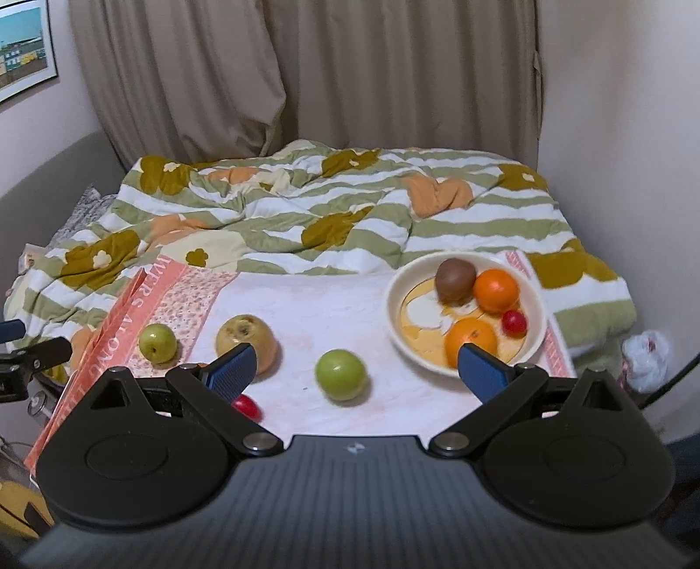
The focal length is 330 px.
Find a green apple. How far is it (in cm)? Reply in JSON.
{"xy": [341, 374], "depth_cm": 30.3}
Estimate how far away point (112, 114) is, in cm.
120.0
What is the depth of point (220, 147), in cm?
134.9
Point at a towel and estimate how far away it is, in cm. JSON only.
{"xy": [306, 315], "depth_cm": 42.1}
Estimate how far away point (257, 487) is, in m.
0.043
